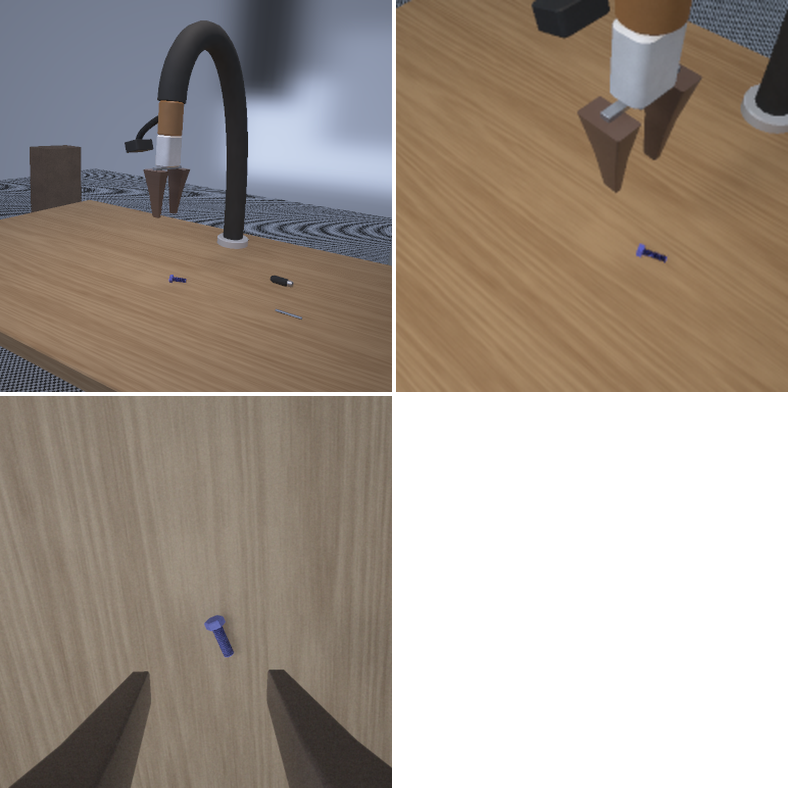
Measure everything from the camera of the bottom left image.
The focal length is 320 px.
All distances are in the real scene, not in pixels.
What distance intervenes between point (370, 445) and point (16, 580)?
30.9 cm

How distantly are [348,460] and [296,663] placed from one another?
0.579 ft

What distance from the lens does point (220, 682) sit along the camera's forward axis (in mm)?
304

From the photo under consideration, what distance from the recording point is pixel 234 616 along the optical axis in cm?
28.6

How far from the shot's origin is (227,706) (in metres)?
0.311

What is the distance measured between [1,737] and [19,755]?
2.6 cm

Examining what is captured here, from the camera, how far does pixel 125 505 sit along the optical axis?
0.870ft

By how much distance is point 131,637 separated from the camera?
0.296 m

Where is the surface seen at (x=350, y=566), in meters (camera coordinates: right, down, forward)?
(0.131, -0.022, 0.268)

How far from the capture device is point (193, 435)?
9.75 inches

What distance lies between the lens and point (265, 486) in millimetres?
255

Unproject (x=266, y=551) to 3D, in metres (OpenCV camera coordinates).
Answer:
(0.059, -0.034, 0.268)

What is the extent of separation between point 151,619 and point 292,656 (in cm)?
13.3

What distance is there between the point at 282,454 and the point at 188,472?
74 mm

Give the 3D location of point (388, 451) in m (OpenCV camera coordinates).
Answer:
(0.148, -0.108, 0.242)

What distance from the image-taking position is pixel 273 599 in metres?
0.279

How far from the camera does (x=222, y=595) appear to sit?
11.06 inches
